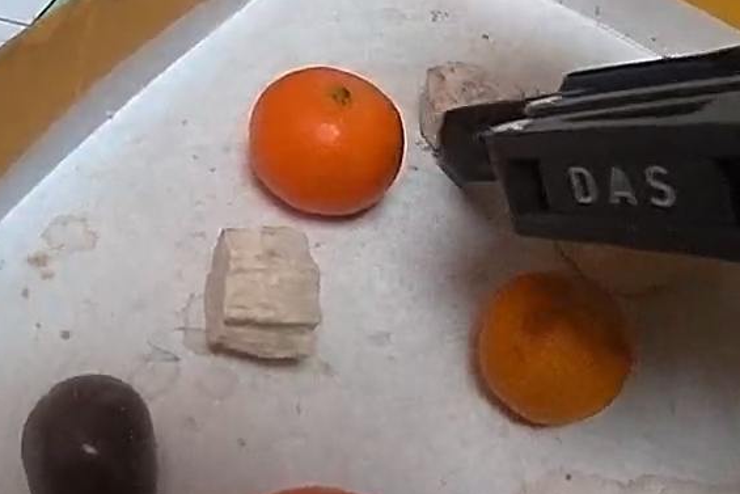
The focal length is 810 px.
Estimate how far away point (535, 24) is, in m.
0.253
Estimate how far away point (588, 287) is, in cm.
15.7
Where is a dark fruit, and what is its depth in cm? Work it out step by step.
Pixel: (92, 472)
Endpoints: (22, 461), (156, 461)
Apparent span = 156 - 22 = 134 px
Physical span ≈ 2.2 cm
Distance = focal length × physical span / apparent span = 810 × 2.2 / 134 = 13.3 cm
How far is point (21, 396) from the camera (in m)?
0.147
